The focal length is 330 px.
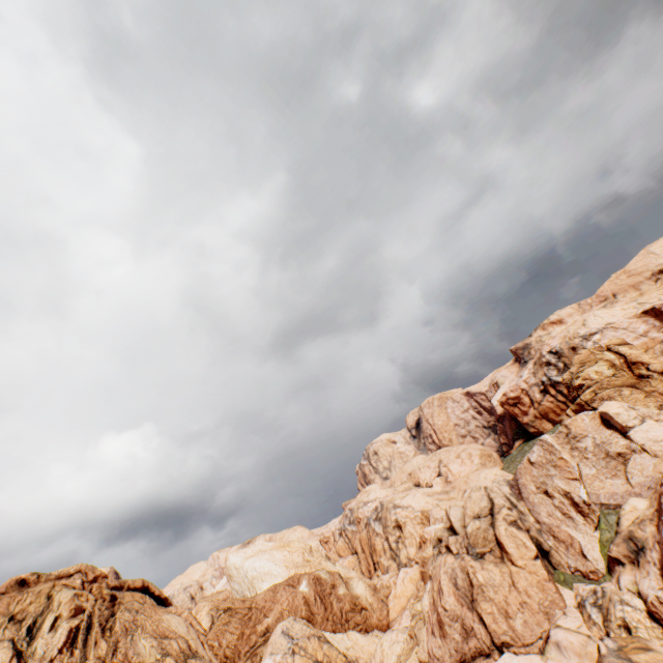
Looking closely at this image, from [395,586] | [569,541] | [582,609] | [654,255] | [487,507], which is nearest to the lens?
[582,609]

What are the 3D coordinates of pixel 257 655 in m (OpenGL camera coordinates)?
(-8.43, -36.87, -37.75)

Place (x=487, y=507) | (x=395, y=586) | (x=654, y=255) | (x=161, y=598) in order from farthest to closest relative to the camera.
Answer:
(x=654, y=255) → (x=395, y=586) → (x=161, y=598) → (x=487, y=507)

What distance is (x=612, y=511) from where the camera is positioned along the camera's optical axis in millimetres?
22203

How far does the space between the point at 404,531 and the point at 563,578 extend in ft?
165

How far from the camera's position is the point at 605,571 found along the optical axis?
20.5 metres

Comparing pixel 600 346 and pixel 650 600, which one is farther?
pixel 600 346

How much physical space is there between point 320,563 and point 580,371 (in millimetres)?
51167

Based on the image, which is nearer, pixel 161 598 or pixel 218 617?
pixel 161 598

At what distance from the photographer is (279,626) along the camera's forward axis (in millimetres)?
39969

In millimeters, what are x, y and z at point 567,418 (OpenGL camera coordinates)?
(21073, -7734, -29641)

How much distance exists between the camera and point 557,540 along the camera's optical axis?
23172 mm

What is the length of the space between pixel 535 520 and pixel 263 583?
46.4 m

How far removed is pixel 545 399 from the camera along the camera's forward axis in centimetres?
7275

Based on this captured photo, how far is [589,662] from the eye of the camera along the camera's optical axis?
17.1 meters

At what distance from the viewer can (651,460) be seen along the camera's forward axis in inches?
856

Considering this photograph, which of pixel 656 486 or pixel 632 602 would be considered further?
pixel 656 486

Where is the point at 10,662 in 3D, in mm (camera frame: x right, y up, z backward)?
(-25404, -26225, -26266)

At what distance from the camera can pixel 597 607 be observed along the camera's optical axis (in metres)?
18.6

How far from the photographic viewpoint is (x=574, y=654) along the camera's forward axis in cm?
1767

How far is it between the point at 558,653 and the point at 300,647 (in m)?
29.6

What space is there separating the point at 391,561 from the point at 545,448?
176 ft

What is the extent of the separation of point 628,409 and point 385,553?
58.7 meters
